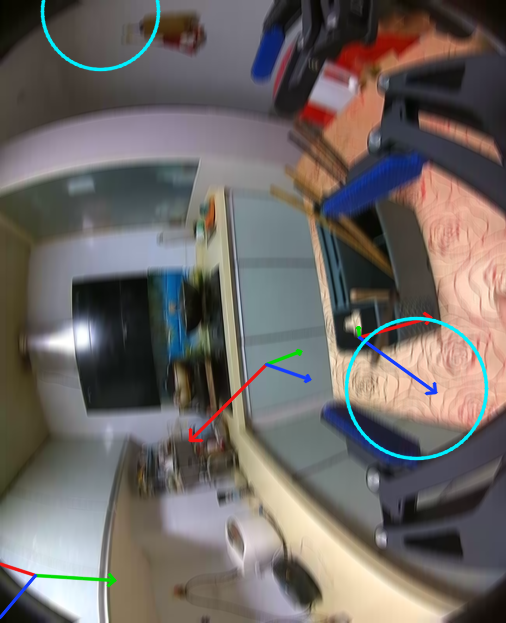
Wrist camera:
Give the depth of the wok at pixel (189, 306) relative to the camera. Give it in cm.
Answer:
115.5 cm
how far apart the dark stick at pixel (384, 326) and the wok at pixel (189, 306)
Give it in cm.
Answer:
105.5 cm
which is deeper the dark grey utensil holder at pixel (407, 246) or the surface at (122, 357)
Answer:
the surface at (122, 357)
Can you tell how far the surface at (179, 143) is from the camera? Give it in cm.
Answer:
75.1 cm
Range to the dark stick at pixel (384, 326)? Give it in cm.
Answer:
20.8 cm
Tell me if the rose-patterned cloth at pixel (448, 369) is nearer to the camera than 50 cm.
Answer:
yes
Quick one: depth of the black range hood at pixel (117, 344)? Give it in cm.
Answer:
126.7 cm
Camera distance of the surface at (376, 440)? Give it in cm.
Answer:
7.3 cm
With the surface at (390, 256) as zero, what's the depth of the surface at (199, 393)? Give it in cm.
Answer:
93.1 cm
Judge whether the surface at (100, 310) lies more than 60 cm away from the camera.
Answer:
yes
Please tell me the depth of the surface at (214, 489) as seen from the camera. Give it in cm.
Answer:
105.3 cm
